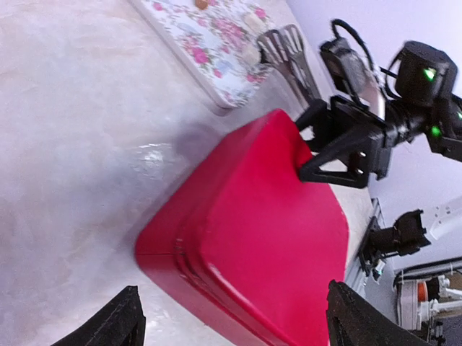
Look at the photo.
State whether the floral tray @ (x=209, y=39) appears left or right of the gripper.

left

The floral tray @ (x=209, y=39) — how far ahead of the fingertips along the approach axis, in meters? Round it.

about 0.27 meters

